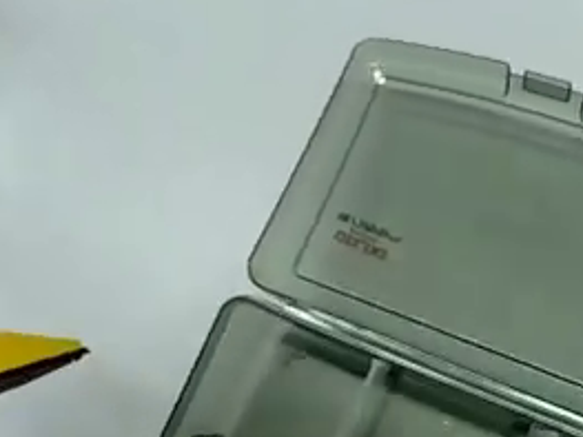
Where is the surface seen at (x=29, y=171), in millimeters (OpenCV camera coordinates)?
(-176, -35, 283)

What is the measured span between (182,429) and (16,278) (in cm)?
17.6

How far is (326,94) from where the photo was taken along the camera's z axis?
22.3cm

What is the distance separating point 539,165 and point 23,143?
32.2 centimetres

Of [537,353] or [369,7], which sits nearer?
[537,353]

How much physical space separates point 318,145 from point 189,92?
114 millimetres

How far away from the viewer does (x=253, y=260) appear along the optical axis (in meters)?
0.157

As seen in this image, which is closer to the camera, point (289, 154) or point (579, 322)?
point (579, 322)

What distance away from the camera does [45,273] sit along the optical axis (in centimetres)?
24.3

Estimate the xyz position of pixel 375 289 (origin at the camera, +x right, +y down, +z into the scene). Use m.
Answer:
(0.028, 0.023, 0.151)

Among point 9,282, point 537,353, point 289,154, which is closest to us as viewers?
point 537,353

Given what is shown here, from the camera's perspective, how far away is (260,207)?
0.212 metres

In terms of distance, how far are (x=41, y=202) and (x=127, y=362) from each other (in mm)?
130

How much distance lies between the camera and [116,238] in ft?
0.767

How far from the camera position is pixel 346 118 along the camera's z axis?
0.180m

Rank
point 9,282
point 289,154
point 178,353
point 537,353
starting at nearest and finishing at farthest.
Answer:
1. point 537,353
2. point 178,353
3. point 289,154
4. point 9,282

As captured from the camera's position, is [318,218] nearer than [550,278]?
No

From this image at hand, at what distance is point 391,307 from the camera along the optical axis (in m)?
0.147

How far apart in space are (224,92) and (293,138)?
0.054 meters

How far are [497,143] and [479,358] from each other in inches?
3.07

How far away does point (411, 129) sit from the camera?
173 millimetres

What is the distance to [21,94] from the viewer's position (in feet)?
1.077

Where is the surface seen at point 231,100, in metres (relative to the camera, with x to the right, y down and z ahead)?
(-0.031, -0.063, 0.242)
